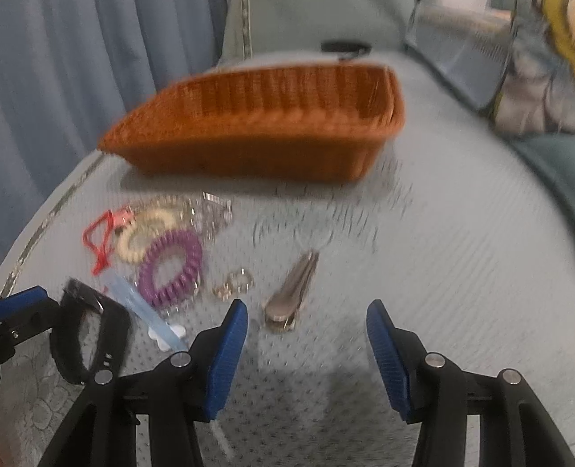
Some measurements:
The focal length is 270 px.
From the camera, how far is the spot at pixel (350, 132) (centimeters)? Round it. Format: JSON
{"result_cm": 15}
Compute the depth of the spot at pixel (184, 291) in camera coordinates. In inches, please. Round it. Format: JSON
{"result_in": 6}
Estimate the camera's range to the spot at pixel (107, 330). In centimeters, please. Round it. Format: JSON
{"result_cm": 12}
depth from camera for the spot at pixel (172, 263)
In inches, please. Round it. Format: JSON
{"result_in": 7}
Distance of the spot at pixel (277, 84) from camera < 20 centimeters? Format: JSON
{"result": false}
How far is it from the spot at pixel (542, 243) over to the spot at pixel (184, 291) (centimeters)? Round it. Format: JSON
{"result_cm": 28}
